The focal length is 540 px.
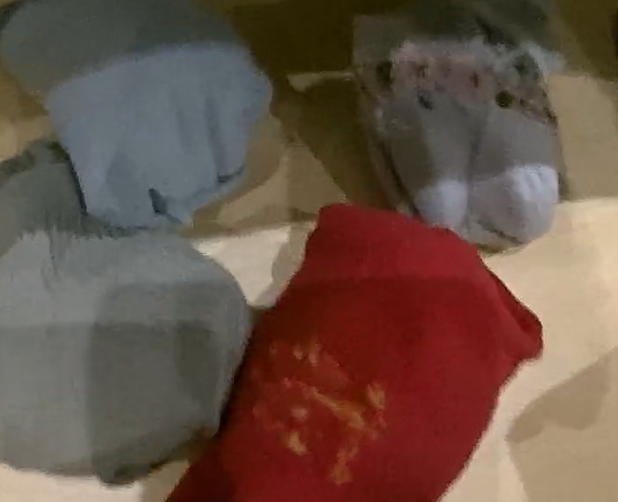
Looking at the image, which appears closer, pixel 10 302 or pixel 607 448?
pixel 10 302

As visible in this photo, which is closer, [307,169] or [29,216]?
[29,216]

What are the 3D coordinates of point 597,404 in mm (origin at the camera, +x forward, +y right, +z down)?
(178, 109, 53)

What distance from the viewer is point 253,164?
0.174 meters

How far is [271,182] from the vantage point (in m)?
0.174

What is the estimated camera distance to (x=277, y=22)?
0.610 ft

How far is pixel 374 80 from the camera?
0.501 ft

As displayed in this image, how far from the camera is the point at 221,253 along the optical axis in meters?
0.166

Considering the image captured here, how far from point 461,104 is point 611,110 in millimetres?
110

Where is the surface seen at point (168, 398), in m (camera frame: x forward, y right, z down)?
(0.120, -0.033, 0.034)

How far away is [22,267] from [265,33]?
0.376 feet

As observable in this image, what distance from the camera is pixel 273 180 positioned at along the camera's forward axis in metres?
0.174

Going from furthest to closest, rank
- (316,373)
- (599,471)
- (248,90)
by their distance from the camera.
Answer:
(599,471) > (248,90) > (316,373)

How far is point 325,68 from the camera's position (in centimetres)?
18.5

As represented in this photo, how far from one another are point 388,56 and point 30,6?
0.357 ft

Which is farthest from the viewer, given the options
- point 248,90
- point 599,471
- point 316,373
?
point 599,471

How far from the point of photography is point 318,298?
0.415 feet

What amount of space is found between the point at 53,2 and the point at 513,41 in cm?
13.7

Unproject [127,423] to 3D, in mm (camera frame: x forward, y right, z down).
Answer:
(118, -43, 39)

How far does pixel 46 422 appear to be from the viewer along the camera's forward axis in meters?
0.117

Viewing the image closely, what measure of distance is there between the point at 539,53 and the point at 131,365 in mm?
148

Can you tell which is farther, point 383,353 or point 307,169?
point 307,169

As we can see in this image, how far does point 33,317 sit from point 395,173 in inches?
4.42
